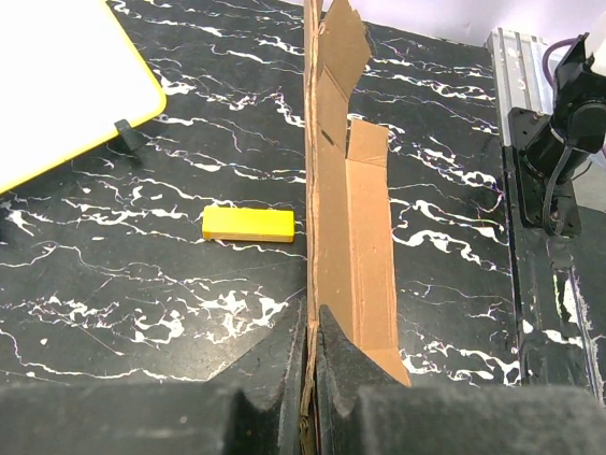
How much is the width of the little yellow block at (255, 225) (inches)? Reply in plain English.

The physical width of the little yellow block at (255, 225) comes out to 1.2 inches.

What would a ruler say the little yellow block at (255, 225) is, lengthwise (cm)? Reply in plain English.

The longest measurement of the little yellow block at (255, 225) is around 8.6 centimeters.

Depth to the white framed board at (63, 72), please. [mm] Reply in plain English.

The distance from the camera to the white framed board at (63, 72) is 402 millimeters.

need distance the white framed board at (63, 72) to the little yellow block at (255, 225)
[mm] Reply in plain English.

Taking depth into account, the white framed board at (63, 72) and the little yellow block at (255, 225) are 237 millimeters apart.

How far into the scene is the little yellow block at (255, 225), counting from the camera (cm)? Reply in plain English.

The estimated depth of the little yellow block at (255, 225) from the camera is 40.7 centimeters.

